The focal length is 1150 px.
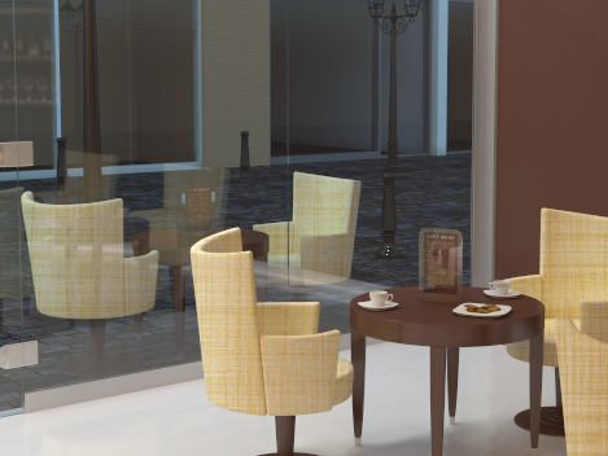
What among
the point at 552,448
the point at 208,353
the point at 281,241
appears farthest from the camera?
the point at 281,241

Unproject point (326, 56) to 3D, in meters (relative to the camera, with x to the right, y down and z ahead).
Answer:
(0.13, -1.02, 6.80)

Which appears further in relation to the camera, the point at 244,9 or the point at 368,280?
the point at 368,280

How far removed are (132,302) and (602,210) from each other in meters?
2.89

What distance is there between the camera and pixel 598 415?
122 inches

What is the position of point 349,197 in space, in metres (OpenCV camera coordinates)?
(0.28, -0.19, 7.03)

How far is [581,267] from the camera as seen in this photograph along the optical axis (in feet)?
19.1

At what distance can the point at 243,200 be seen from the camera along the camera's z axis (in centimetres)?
656

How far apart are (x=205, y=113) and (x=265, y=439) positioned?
1894 millimetres

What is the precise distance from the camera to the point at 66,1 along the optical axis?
228 inches

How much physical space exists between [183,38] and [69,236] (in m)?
1.22

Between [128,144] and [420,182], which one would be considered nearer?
[128,144]

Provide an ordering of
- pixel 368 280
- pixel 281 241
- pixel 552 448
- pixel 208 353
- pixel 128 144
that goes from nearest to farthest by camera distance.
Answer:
pixel 208 353
pixel 552 448
pixel 128 144
pixel 281 241
pixel 368 280

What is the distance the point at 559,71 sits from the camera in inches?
282

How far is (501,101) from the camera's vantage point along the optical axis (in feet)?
24.9

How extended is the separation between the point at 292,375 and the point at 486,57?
146 inches

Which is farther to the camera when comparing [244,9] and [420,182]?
[420,182]

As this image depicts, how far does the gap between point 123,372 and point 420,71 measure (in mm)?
2666

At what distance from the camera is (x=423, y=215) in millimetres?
7424

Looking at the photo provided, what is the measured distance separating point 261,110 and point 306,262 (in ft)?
3.17

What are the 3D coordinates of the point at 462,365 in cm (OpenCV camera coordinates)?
(93, 81, 672)

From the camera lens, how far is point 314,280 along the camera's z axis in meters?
6.93

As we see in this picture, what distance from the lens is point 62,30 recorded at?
5.79 meters
